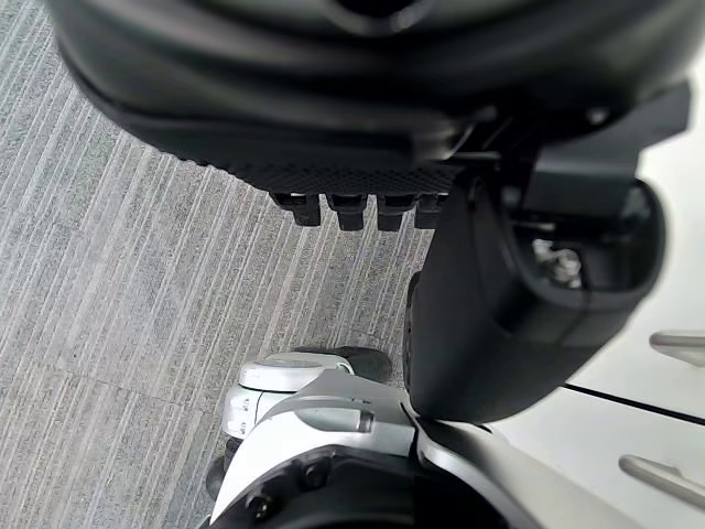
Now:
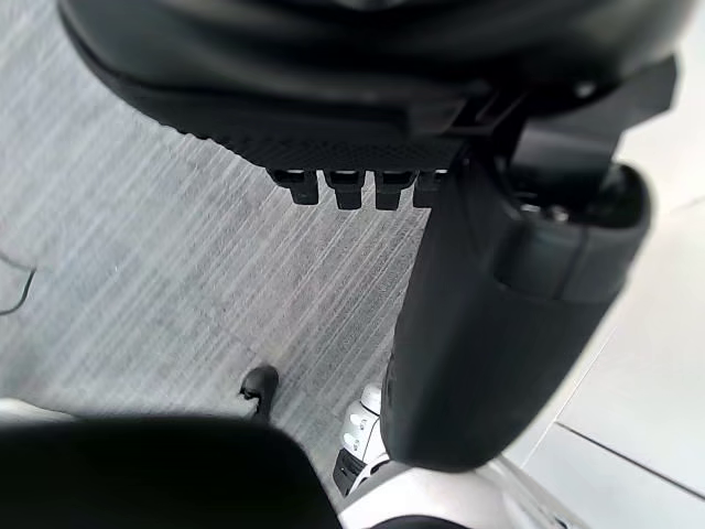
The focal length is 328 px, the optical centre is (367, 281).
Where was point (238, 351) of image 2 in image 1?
[107, 394]
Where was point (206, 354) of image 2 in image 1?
[70, 410]
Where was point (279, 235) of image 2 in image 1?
[114, 253]
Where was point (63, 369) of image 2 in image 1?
out of view
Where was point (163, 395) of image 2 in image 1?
[37, 469]
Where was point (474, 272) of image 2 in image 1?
on the gripper
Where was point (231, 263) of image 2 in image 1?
[66, 301]
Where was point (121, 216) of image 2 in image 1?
out of view
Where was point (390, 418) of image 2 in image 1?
on the gripper
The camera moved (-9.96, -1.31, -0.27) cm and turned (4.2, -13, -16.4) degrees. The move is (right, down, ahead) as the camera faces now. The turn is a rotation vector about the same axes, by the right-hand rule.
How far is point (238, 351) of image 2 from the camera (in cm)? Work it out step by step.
Same point in image 1: (107, 394)
Lens distortion: small
Without the rotation = (107, 394) rotated by (-4.2, 13, 16.4) degrees = (187, 344)
Parallax in x = 187 - 238 = -51 px
Pixels from centre = 187 - 367 = -180 px
Depth = (focal length * move right - pixels from centre * move ahead) / parallax = (328 * (-9.96) - (-180) * (-0.27)) / (-51) = (-3266.88 - 48.6) / (-51) = -3315.48 / (-51) = 65.0 cm
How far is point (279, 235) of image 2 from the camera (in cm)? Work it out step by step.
Same point in image 1: (114, 253)
Lens distortion: small
Without the rotation = (114, 253) rotated by (-4.2, 13, 16.4) degrees = (229, 228)
Parallax in x = 229 - 279 = -50 px
Pixels from centre = 229 - 367 = -138 px
Depth = (focal length * move right - pixels from centre * move ahead) / parallax = (328 * (-9.96) - (-138) * (-0.27)) / (-50) = (-3266.88 - 37.26) / (-50) = -3304.14 / (-50) = 66.1 cm
